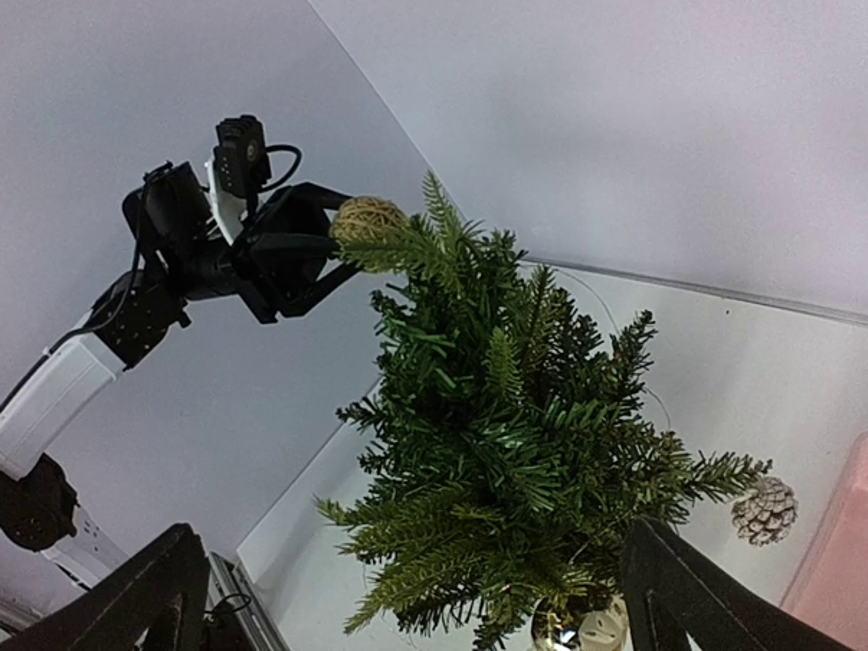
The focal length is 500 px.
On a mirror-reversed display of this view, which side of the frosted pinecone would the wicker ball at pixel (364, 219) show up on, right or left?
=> right
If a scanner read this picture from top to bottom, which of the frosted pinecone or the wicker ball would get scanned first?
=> the wicker ball
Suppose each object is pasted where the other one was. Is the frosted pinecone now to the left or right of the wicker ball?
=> left
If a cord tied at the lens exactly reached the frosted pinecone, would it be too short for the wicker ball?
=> yes
